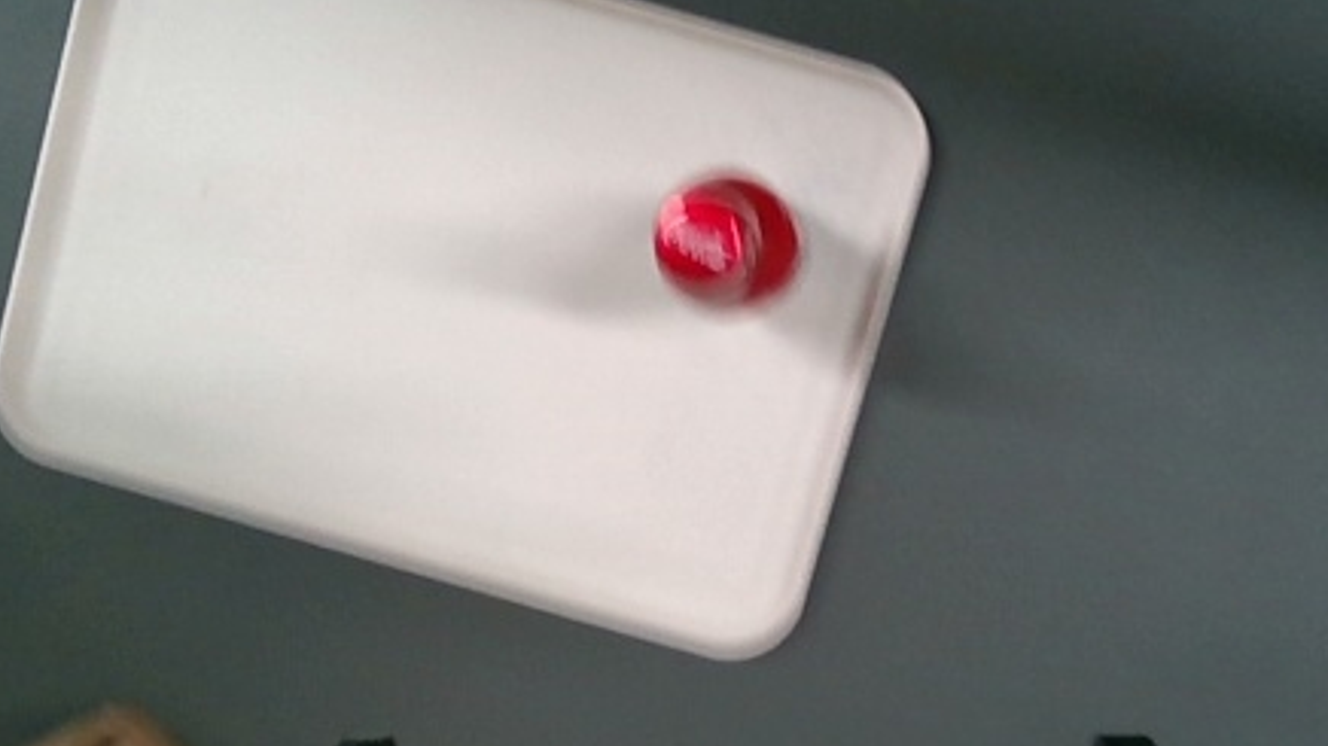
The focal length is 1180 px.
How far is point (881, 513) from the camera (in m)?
0.534
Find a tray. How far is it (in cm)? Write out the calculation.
Location: (336, 296)
Opposite edges: (44, 149), (867, 384)
Size in pixels = √((867 - 44)² + (384 - 149)²) = 856 px
Physical size ≈ 38.6 cm
Distance = focal length · physical size / size in pixels = 1180 · 38.6 / 856 = 53.2 cm
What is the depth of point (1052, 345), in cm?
52.7
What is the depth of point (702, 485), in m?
0.533
